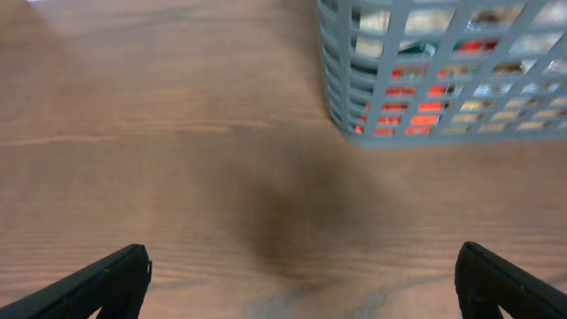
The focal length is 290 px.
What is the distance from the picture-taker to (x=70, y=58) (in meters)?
0.475

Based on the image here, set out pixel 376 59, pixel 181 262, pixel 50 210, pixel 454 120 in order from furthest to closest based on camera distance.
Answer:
1. pixel 50 210
2. pixel 181 262
3. pixel 454 120
4. pixel 376 59

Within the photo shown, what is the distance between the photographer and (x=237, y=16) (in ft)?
1.588

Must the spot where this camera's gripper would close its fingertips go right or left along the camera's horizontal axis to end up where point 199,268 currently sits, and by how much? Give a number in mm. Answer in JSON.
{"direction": "left", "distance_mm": 88}

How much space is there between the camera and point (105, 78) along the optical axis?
445mm

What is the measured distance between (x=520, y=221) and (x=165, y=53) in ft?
1.701

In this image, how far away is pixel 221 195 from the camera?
0.334 meters

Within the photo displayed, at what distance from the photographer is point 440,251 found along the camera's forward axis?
0.283m

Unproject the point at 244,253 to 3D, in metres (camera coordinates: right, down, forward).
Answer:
(-0.042, 0.098, 0.301)

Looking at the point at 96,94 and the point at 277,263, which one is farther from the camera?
the point at 96,94

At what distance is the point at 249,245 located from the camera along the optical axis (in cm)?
30.5

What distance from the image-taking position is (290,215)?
1.033ft

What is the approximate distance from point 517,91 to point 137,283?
28.1 cm

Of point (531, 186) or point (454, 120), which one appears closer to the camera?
point (454, 120)

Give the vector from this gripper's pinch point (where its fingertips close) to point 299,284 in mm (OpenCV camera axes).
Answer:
(15, 89, 187)

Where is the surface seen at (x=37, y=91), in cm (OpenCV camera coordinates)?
(-38.9, -10.7, 44.7)

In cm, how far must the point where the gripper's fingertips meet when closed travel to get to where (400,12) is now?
15.0

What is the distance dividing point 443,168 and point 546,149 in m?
0.119

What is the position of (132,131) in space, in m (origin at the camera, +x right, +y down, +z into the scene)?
(-0.209, -0.039, 0.390)

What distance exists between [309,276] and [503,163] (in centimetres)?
24.9

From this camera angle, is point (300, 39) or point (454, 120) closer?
point (454, 120)

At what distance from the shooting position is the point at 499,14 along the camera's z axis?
6.66 inches

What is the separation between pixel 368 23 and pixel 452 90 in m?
0.099

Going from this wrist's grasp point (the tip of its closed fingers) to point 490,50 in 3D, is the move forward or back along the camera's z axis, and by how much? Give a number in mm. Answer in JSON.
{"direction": "forward", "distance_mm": 92}

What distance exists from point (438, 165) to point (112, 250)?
378mm

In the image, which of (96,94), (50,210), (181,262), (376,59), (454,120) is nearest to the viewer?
(376,59)

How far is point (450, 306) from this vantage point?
0.857 feet
